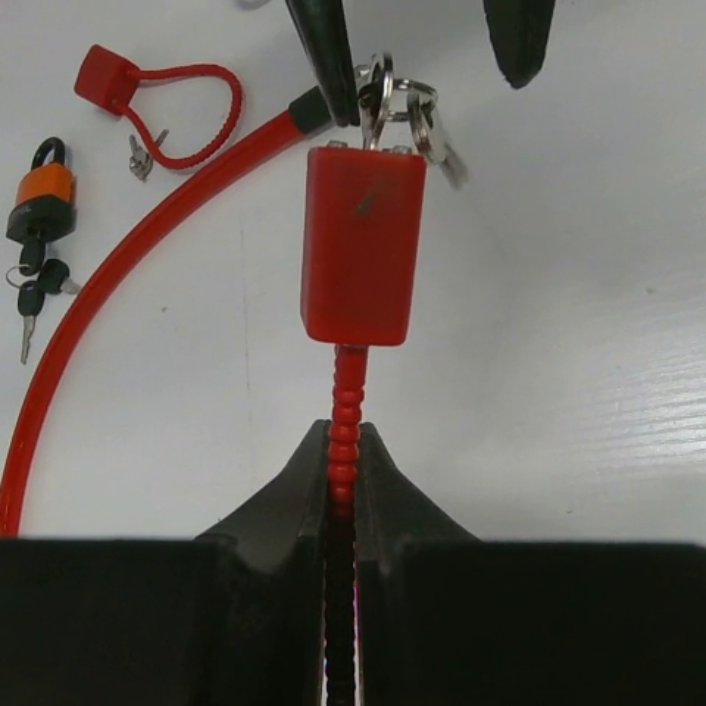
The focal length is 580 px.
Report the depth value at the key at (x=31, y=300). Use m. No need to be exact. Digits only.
0.36
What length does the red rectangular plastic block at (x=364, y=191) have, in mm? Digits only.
30
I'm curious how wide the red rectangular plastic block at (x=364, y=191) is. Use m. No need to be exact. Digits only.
0.02
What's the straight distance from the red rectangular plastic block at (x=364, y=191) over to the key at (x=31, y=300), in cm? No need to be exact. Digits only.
35
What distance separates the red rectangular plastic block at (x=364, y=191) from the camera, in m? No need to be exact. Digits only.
0.09
